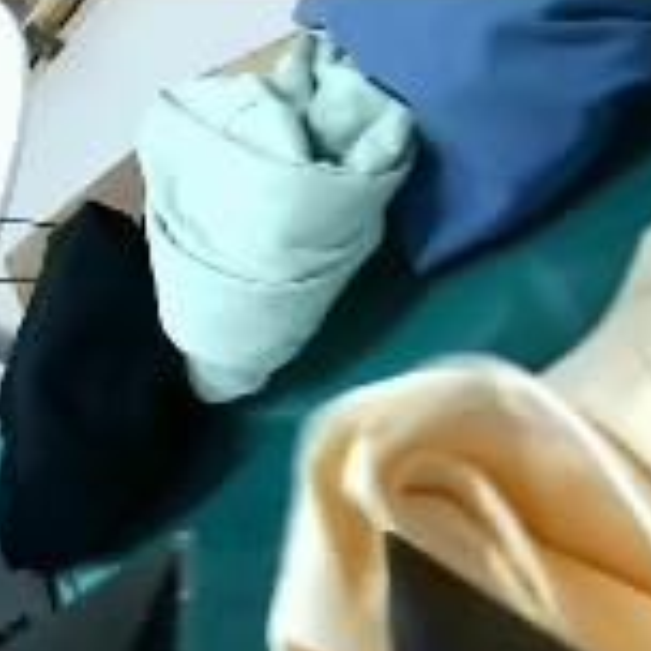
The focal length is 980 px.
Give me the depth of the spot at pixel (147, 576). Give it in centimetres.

13.7 centimeters

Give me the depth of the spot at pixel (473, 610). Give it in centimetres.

12.6 centimeters

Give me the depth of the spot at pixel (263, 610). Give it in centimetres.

45.9 centimeters

